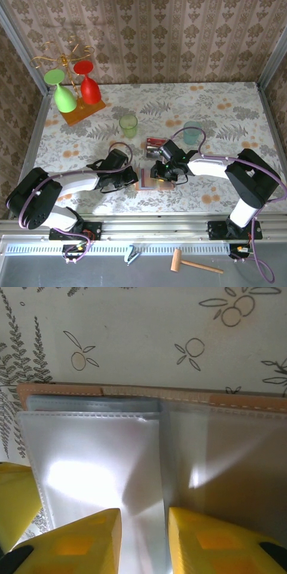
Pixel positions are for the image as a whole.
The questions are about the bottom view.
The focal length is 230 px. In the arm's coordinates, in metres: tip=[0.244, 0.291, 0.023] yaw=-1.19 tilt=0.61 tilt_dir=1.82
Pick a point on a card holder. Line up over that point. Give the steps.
Card holder: at (248, 401)
Going straight down, the gripper lands at: (153, 511)
Offset right in the picture: about 0.031 m
Offset up in the picture: about 0.050 m
Picture right, in the arm's axes = (cos(yaw), sin(yaw)) = (cos(-1.19), sin(-1.19)) = (0.372, -0.928)
Picture up, in the arm's axes = (-sin(yaw), cos(yaw)) = (0.928, 0.372)
Move = offset right * picture right + offset up * picture up = 0.031 * (0.372, -0.928) + 0.050 * (0.928, 0.372) = (0.058, -0.010) m
Goal = tip + move = (0.244, 0.291) + (0.058, -0.010) = (0.302, 0.281) m
Distance to move = sqrt(0.058^2 + (-0.010)^2) = 0.059 m
Lined up before the move (within 0.02 m)? 0.059 >= 0.02, so no
